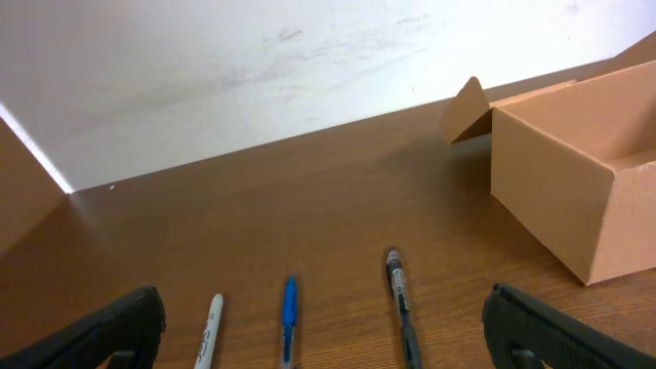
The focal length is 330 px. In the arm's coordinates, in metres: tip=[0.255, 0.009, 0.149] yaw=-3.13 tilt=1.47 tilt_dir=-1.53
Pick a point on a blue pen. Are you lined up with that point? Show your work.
Blue pen: pixel (289, 318)
Going straight down, the gripper lands: below the image
Error right in the image ≈ -0.071 m
Error up in the image ≈ 0.113 m
Image right, in the arm's axes = (cos(yaw), sin(yaw)) = (cos(-3.13), sin(-3.13)) = (-1.000, -0.012)
Image up, in the arm's axes = (-sin(yaw), cos(yaw)) = (0.012, -1.000)
Move = error right · image right + error up · image up = -0.071 · (-1.000, -0.012) + 0.113 · (0.012, -1.000) = (0.072, -0.112) m
New position = tip + move = (0.255, 0.009) + (0.072, -0.112) = (0.327, -0.103) m
Distance to move = √(0.072² + (-0.112)²) = 0.133 m
Lined up (within 0.02 m)? 0.133 ≥ 0.02, so no
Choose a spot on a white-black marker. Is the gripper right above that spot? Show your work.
White-black marker: pixel (210, 330)
Going straight down, the gripper lands: below the image
Error right in the image ≈ -0.143 m
Error up in the image ≈ 0.114 m
Image right, in the arm's axes = (cos(yaw), sin(yaw)) = (cos(-3.13), sin(-3.13)) = (-1.000, -0.012)
Image up, in the arm's axes = (-sin(yaw), cos(yaw)) = (0.012, -1.000)
Move = error right · image right + error up · image up = -0.143 · (-1.000, -0.012) + 0.114 · (0.012, -1.000) = (0.144, -0.112) m
New position = tip + move = (0.255, 0.009) + (0.144, -0.112) = (0.399, -0.103) m
Distance to move = √(0.144² + (-0.112)²) = 0.182 m
Lined up (within 0.02 m)? 0.182 ≥ 0.02, so no
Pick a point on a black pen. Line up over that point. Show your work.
Black pen: pixel (399, 297)
Going straight down, the gripper lands: below the image
Error right in the image ≈ 0.021 m
Error up in the image ≈ 0.120 m
Image right, in the arm's axes = (cos(yaw), sin(yaw)) = (cos(-3.13), sin(-3.13)) = (-1.000, -0.012)
Image up, in the arm's axes = (-sin(yaw), cos(yaw)) = (0.012, -1.000)
Move = error right · image right + error up · image up = 0.021 · (-1.000, -0.012) + 0.120 · (0.012, -1.000) = (-0.020, -0.120) m
New position = tip + move = (0.255, 0.009) + (-0.020, -0.120) = (0.235, -0.111) m
Distance to move = √((-0.020)² + (-0.120)²) = 0.122 m
Lined up before moving (within 0.02 m)? 0.122 ≥ 0.02, so no
